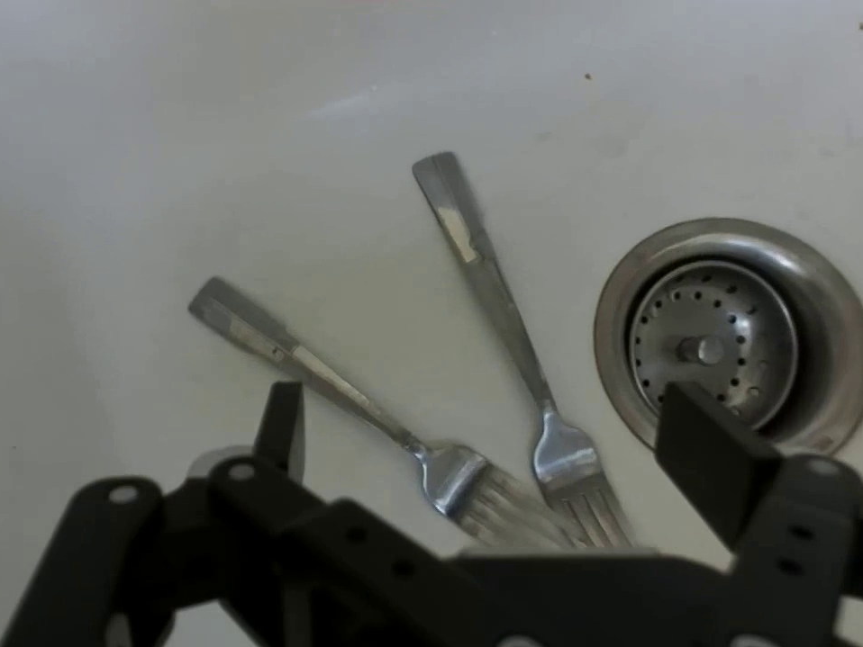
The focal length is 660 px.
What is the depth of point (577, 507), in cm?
26.1
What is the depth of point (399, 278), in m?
0.290
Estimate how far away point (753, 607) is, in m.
0.075
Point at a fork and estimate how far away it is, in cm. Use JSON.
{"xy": [565, 457], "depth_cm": 26.6}
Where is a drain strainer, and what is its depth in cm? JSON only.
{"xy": [713, 327], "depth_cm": 29.1}
